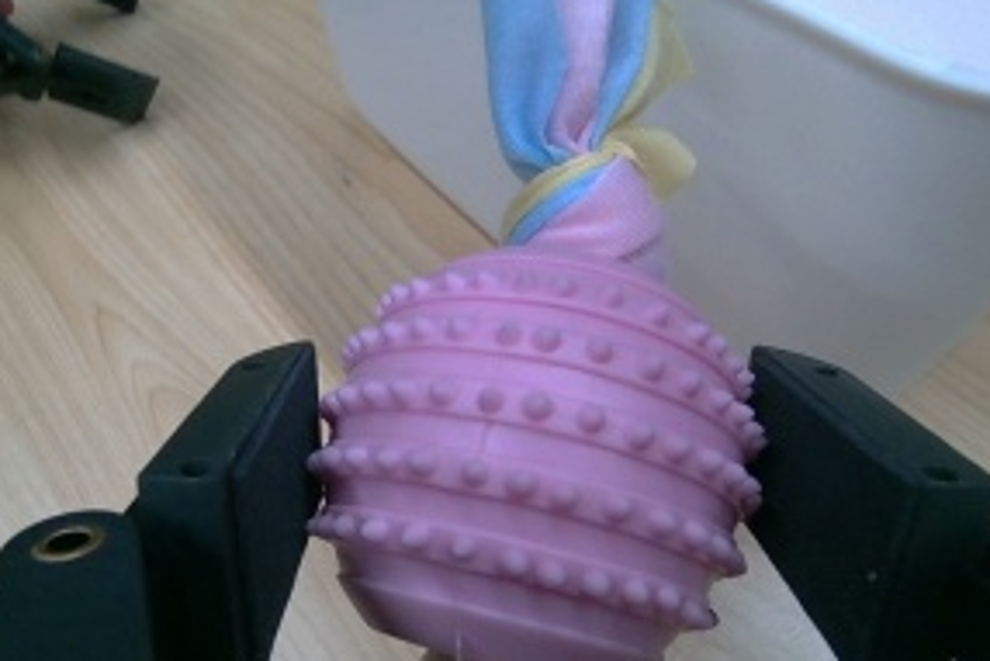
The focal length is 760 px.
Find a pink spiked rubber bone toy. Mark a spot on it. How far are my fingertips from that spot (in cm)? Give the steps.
Where the fingertips would meet: at (529, 417), depth ≈ 11.2 cm
Pink spiked rubber bone toy: at (527, 465), depth ≈ 7.6 cm
Ahead = object depth - fingertip depth = 7.6 - 11.2 = -3.6 cm
Right of the fingertips ≈ -0.3 cm
Down from the fingertips ≈ 0.3 cm
Straight-line distance = √(ahead² + right² + down²) = √((-3.6)² + (-0.3)² + 0.3²) = 3.6 cm
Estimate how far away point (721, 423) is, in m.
0.087
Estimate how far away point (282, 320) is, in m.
0.277
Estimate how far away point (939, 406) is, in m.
0.238
